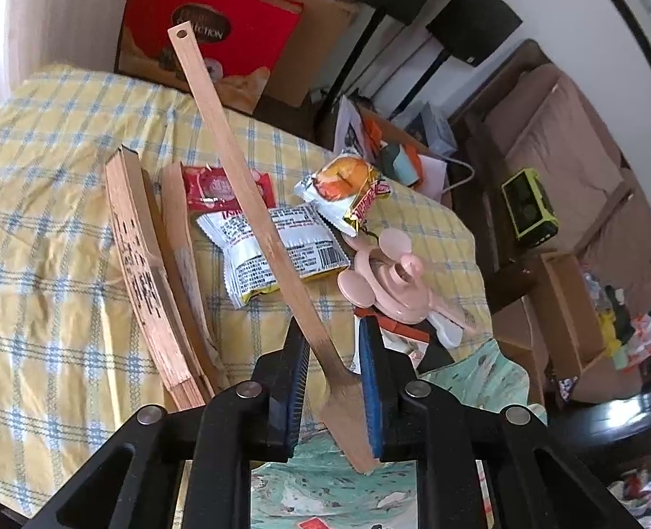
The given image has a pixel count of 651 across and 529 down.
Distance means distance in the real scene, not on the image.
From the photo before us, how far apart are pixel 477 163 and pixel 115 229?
818 mm

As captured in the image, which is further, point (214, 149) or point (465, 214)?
point (465, 214)

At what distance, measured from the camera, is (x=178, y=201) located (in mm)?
226

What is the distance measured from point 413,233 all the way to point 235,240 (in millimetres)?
215

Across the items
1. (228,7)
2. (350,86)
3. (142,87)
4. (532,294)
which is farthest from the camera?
(350,86)

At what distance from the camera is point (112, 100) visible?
0.24 m

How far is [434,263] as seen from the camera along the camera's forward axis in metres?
0.36

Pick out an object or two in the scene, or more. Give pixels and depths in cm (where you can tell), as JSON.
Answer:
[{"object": "yellow checked tablecloth", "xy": [18, 220]}, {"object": "pink handheld fan", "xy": [390, 284], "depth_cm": 26.8}]

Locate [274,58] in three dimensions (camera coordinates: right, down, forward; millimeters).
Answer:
(-94, -362, 493)

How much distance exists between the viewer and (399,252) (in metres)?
0.27

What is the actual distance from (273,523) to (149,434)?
134 mm

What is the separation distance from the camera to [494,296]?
1.863 ft

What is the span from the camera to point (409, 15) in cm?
56.3

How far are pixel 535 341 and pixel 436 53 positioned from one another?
0.88 m

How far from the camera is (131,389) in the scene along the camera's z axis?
0.525ft

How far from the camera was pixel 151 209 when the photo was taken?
213 millimetres

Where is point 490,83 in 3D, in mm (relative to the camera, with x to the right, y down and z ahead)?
(536, -579, 849)

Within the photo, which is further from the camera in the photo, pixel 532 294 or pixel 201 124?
pixel 532 294
